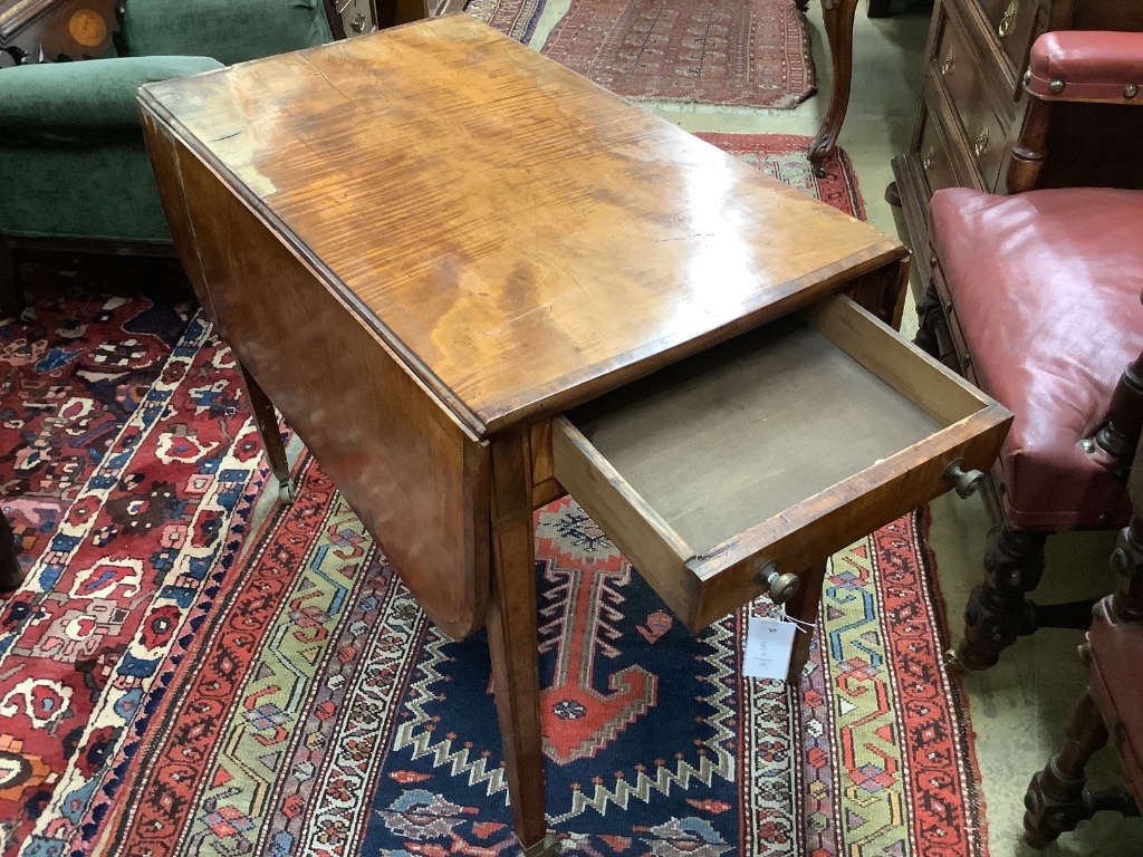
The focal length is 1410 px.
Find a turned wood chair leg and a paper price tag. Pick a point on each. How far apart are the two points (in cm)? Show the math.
Turned wood chair leg: at (1065, 778), depth ≈ 188.8 cm
Paper price tag: at (768, 648), depth ≈ 184.6 cm
Difference across the image ≈ 44.4 cm
Depth difference = 188.8 − 184.6 = 4.2 cm
Total distance = √(difference across the image² + depth difference²) = √(44.4² + 4.2²) = 44.6 cm
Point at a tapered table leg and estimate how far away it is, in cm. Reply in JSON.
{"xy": [270, 435], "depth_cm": 247.1}
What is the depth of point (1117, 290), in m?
2.01
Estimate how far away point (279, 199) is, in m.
1.80
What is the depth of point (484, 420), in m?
1.49
